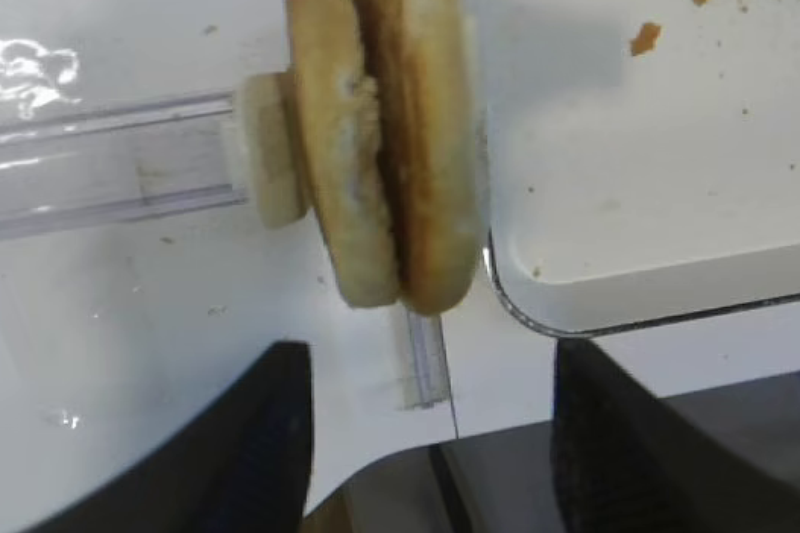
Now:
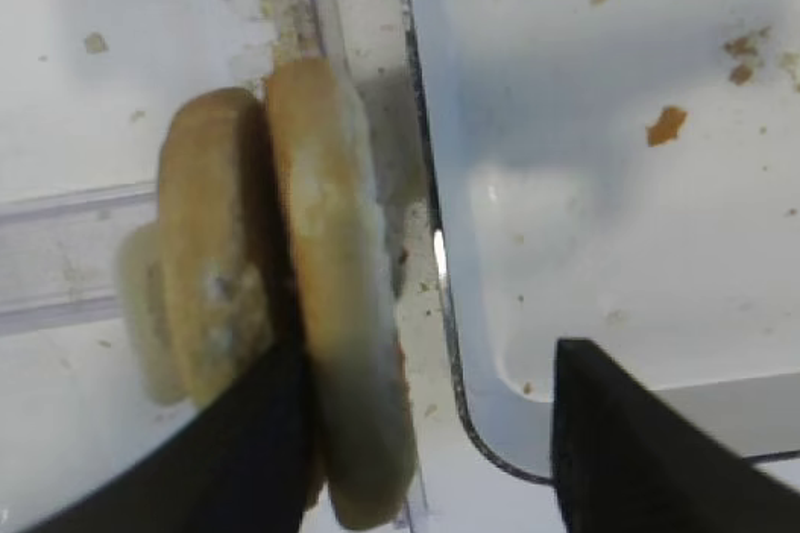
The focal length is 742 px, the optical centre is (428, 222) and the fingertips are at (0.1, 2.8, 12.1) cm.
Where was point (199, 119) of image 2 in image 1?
out of view
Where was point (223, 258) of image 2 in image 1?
[352, 63]
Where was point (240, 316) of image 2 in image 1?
[362, 112]
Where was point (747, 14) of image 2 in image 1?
out of view
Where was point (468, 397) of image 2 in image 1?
[495, 259]
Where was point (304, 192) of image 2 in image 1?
[417, 4]
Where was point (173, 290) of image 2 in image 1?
[312, 90]
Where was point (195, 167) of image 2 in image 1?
[324, 3]
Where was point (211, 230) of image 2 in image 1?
[342, 42]
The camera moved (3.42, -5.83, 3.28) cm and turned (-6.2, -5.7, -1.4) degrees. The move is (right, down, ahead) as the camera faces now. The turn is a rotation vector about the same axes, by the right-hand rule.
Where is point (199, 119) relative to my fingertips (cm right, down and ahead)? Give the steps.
Match in image 1: out of view, so can't triangulate
Depth ≈ 13.2 cm
Right of the camera = (x − centre x) × depth / focal length = (199 − 428) × 13.2 / 742 = -4.1 cm
Down from the camera = (y − centre y) × depth / focal length = (119 − 222) × 13.2 / 742 = -1.8 cm
Offset = (right, down, depth) − fingertips = (-4.1, -1.8, 13.2) − (0.1, 2.8, 12.1) = (-4.2, -4.6, 1.1) cm
Between the fingers? no
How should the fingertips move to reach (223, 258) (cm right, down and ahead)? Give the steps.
Match in image 1: (352, 63)
Lens distortion: small
Without the rotation = (352, 63) rotated by (6.2, 5.7, 1.4) degrees = (430, -23)
Shift in y = -23 − 258 = -281 px
Pixels from centre = -23 − 222 = -245 px
Depth = (focal length × move down − pixels from centre × move ahead) / shift = (742 × (-5.83) − (-245) × 3.28) / (-281) = (-4325.86 − (-803.6)) / (-281) = -3522.26 / (-281) = 12.5 cm
Right of the camera = (x − centre x) × depth / focal length = (223 − 428) × 12.5 / 742 = -3.5 cm
Down from the camera = (y − centre y) × depth / focal length = (258 − 222) × 12.5 / 742 = 0.6 cm
Offset = (right, down, depth) − fingertips = (-3.5, 0.6, 12.5) − (0.1, 2.8, 12.1) = (-3.6, -2.2, 0.4) cm
Between the fingers? no
